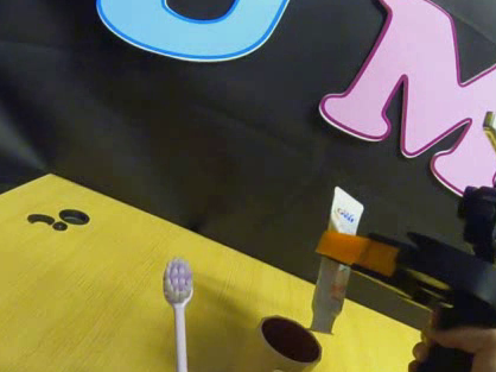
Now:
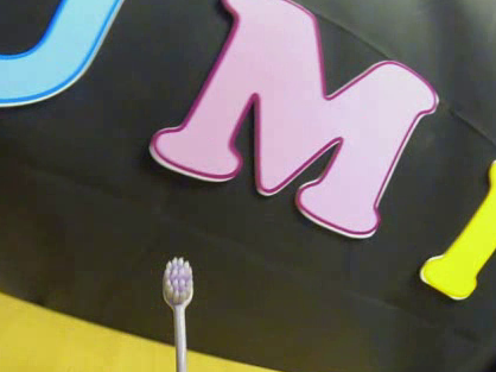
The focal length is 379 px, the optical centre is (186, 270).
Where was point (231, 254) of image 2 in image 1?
[373, 204]
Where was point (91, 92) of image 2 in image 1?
[267, 57]
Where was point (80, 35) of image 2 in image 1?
[261, 10]
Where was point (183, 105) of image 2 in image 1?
[346, 77]
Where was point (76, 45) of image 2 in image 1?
[259, 18]
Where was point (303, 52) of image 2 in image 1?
[442, 45]
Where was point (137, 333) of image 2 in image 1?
[278, 266]
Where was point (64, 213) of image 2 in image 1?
[238, 154]
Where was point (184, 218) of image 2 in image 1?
[339, 168]
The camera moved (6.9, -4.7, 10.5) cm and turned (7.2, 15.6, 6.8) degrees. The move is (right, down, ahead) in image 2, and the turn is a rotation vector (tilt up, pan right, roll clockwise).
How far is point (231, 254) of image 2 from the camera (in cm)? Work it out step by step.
Same point in image 1: (373, 204)
Lens distortion: too large to triangulate
Depth ≈ 54.7 cm
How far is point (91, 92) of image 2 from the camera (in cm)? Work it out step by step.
Same point in image 1: (267, 57)
Lens distortion: too large to triangulate
Depth ≈ 41.6 cm
